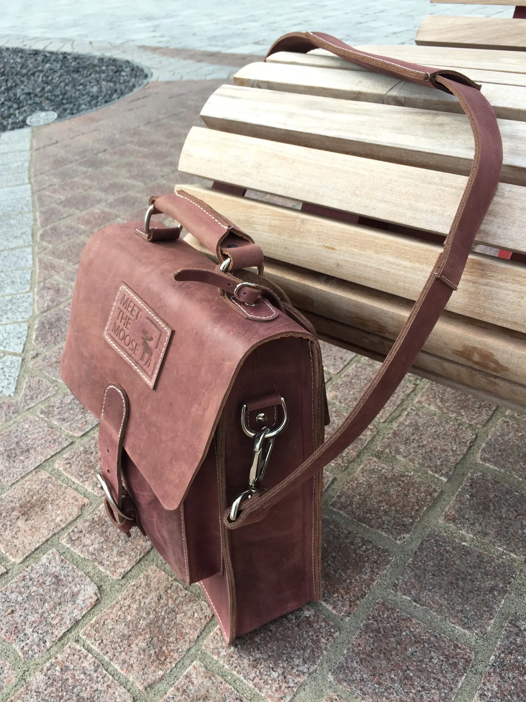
**Please tell me the depth of the bag flap at pixel x=157, y=349 as seen from the camera. Report lengths in cm. Answer in a sentence.**
Seen from the camera, the bag flap at pixel x=157, y=349 lies at a depth of 69 cm.

**Please report the distance between the lens and the silver swivel clasp at pixel x=258, y=456. Report lengths in cm. Answer in a sentence.**
From the look of it, the silver swivel clasp at pixel x=258, y=456 is 67 cm from the camera.

**Find the distance between the point at x=362, y=130 and the camera. Report lengths in cm. Answer in a sentence.**
The distance from the camera to the point at x=362, y=130 is 74 cm.

**Estimate depth: the point at x=379, y=113. Report lengths in cm. Answer in a sentence.**
From where the picture was taken, the point at x=379, y=113 is about 74 cm away.

**How far is the point at x=316, y=171 from where the picture was taken (cm)? Answer in a sentence.**
The z-distance from the camera to the point at x=316, y=171 is 75 cm.

